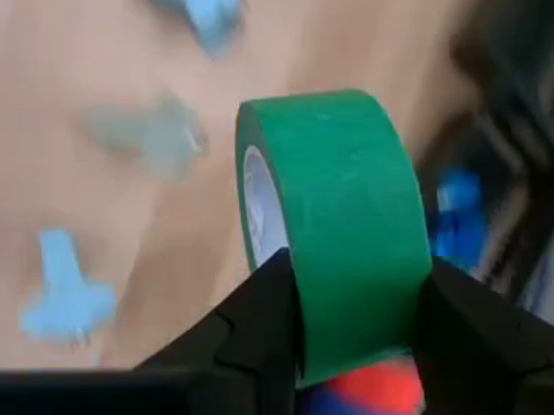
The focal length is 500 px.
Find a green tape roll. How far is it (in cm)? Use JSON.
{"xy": [329, 188], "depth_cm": 8.8}
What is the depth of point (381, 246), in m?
0.087
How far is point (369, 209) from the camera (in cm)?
8.8
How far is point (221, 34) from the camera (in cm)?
26.7
